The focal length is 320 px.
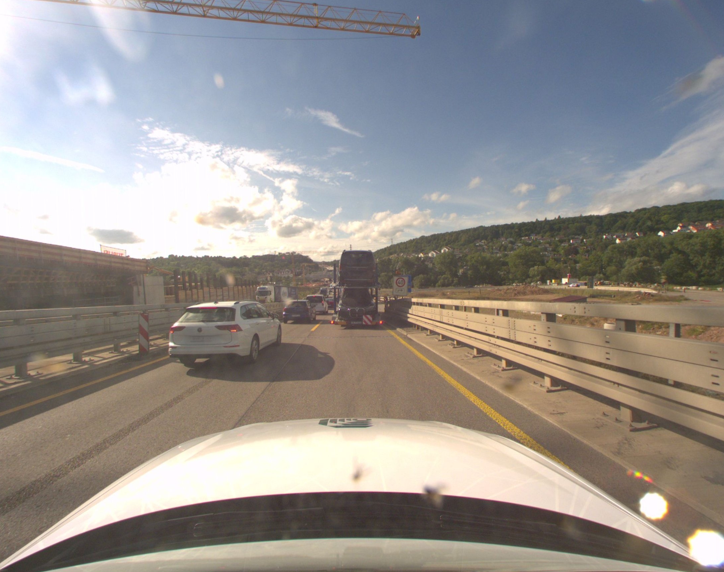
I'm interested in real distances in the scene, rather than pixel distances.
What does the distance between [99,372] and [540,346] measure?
8460 millimetres

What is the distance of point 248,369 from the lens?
6.53 meters

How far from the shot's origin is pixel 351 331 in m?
14.3

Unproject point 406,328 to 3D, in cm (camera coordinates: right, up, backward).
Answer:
(194, -187, -1459)

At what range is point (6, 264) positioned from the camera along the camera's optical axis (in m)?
21.3

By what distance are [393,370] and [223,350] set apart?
3.45 metres

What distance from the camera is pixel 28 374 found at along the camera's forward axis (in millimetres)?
5878

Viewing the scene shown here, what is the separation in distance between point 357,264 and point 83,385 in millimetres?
11528

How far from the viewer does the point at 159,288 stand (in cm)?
3969

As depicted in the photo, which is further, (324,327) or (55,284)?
(55,284)

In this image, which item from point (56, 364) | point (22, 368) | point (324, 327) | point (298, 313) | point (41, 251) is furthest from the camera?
point (41, 251)

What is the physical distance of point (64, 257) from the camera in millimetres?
24594

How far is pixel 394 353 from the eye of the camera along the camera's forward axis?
8592 mm

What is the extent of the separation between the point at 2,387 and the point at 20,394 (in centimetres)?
49

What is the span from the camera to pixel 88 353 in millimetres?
8222

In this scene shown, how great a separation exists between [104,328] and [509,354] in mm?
9381

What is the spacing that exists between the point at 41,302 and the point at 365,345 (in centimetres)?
4654

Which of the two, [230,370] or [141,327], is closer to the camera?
[230,370]

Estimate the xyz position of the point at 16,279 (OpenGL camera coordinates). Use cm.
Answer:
(-2763, 55, -2404)

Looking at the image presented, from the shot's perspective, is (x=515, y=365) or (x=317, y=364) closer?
(x=515, y=365)

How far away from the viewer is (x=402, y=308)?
650 inches

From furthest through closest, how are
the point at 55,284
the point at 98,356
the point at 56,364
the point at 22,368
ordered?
the point at 55,284 → the point at 98,356 → the point at 56,364 → the point at 22,368

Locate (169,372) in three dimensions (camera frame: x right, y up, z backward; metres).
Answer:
(-3.87, -1.72, -6.19)
